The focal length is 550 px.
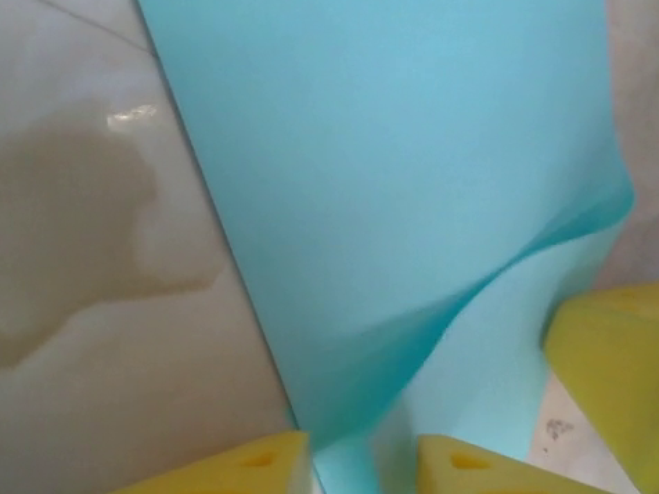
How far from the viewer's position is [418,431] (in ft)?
0.37

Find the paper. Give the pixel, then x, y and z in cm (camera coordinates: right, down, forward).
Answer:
[382,132], at (0.9, -1.9, 9.3)

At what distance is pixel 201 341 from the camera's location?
84 mm

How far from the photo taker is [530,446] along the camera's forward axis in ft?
0.44

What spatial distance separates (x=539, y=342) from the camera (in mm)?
127

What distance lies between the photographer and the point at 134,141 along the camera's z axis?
0.241 feet

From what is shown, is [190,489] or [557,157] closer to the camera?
[190,489]

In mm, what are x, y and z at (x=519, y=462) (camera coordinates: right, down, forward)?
(28, 31, 77)

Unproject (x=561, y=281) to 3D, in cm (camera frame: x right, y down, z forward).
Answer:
(5.5, 0.8, 12.5)

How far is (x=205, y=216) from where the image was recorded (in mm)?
80

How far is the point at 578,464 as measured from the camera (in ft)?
0.49

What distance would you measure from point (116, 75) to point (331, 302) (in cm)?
4.8

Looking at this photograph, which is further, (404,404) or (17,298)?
(404,404)

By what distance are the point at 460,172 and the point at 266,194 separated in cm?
4.0

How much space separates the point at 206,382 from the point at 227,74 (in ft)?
0.15

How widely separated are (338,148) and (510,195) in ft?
0.14

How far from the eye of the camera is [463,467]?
0.08 metres

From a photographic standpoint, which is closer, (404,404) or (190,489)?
(190,489)
